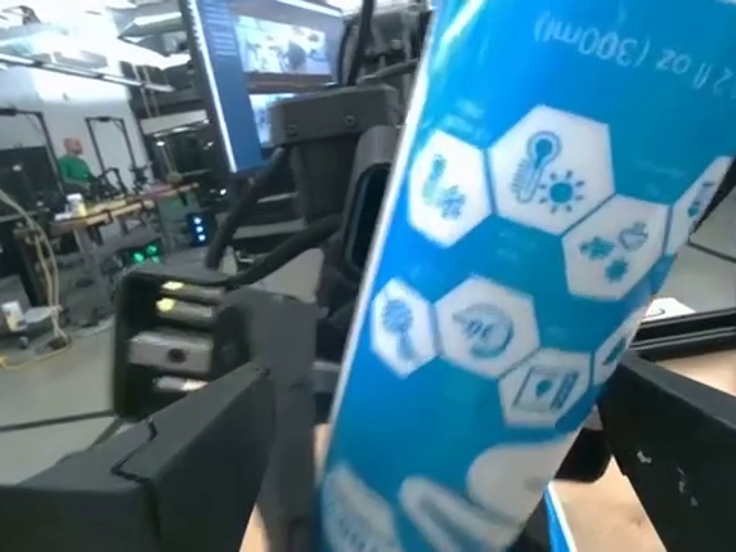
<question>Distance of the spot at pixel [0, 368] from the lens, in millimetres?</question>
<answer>Approx. 3620 mm.</answer>
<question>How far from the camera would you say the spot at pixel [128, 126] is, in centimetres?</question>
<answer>Approx. 522.5 cm.</answer>
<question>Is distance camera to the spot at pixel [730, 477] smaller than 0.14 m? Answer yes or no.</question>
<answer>Yes.</answer>
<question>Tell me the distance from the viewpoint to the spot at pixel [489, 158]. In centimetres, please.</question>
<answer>Approx. 6.6 cm.</answer>
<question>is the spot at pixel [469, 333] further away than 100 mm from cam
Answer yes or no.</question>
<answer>No.</answer>
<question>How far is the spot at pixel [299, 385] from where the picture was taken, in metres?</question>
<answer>Approx. 0.139 m.</answer>
